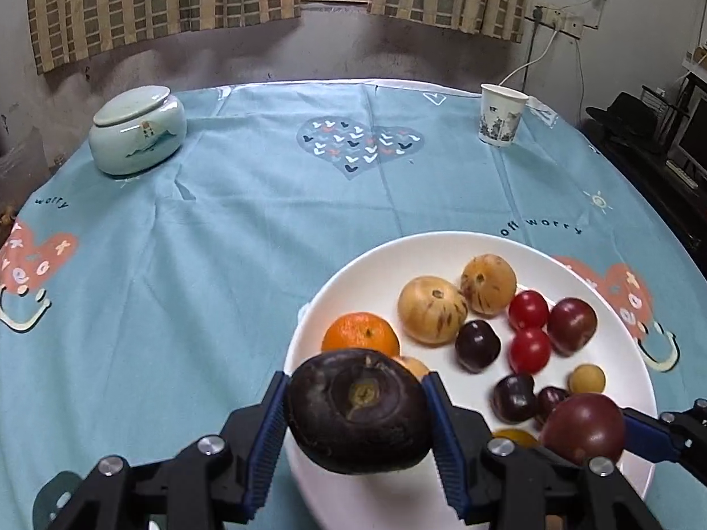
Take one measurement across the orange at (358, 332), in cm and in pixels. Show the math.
Physical size ≈ 3.9 cm
Opposite edges: (327, 330), (396, 336)
Size in pixels = √((396 − 327)² + (336 − 330)²) = 69 px
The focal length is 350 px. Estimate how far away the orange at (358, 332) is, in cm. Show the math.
Depth = focal length × physical size / size in pixels = 350 × 3.9 / 69 = 19.8 cm
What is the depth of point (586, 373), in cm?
19.6
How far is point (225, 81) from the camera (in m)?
0.903
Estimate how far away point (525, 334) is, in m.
0.211
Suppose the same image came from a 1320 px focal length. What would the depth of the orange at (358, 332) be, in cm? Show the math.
Depth = focal length × physical size / size in pixels = 1320 × 3.9 / 69 = 74.6 cm
